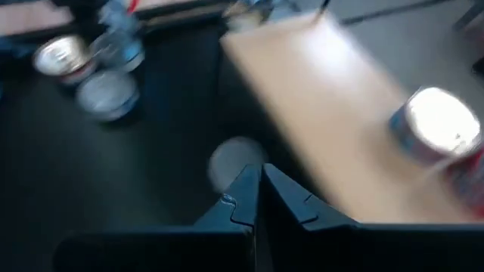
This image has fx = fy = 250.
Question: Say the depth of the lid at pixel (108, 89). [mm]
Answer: Looks like 432 millimetres.

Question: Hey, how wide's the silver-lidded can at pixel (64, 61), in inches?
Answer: I'd say 3.2 inches.

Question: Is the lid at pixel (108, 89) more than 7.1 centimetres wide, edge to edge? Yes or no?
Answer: yes

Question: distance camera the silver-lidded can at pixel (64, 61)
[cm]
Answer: Around 41.6 centimetres.

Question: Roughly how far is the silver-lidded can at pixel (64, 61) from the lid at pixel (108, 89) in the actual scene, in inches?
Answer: Roughly 3.2 inches in a straight line.

